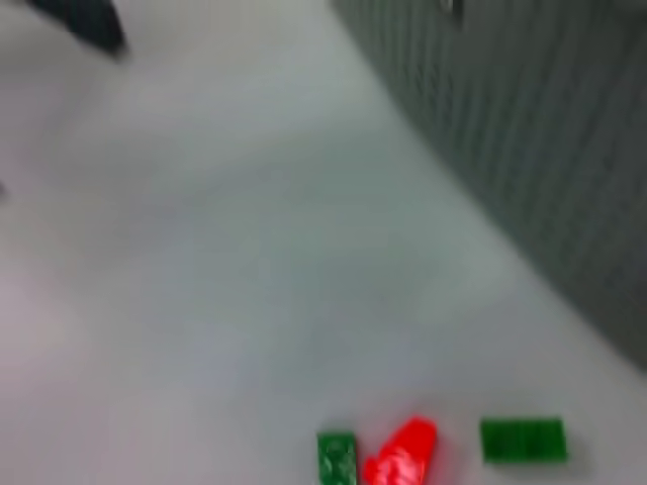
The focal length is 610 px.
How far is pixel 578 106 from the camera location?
182 mm

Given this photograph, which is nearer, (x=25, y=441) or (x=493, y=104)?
(x=493, y=104)

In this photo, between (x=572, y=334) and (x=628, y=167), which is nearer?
(x=628, y=167)

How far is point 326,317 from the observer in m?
0.30

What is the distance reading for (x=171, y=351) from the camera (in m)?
0.31

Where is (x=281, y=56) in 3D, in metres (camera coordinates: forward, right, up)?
(0.375, -0.030, 0.115)

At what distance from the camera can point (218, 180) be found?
34.4 centimetres

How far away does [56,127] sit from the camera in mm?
376

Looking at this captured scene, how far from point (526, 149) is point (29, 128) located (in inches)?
11.82

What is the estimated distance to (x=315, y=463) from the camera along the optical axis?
10.78 inches

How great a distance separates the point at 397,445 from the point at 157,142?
0.22 meters

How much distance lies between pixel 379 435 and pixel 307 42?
0.772 ft

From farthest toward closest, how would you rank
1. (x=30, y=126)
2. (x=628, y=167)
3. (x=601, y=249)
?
(x=30, y=126) > (x=601, y=249) > (x=628, y=167)

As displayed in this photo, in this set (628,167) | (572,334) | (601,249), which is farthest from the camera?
(572,334)

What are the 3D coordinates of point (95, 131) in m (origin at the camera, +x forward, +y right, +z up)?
(0.370, -0.140, 0.068)

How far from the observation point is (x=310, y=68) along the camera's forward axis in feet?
1.21

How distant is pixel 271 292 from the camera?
0.31m

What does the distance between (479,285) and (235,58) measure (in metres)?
0.20

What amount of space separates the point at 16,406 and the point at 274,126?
19.9 centimetres

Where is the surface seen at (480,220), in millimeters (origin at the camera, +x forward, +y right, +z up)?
(309, 76, 12)

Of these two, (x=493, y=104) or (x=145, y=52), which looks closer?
(x=493, y=104)

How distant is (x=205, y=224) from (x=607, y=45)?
0.23 meters

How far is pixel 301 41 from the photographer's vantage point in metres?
0.38
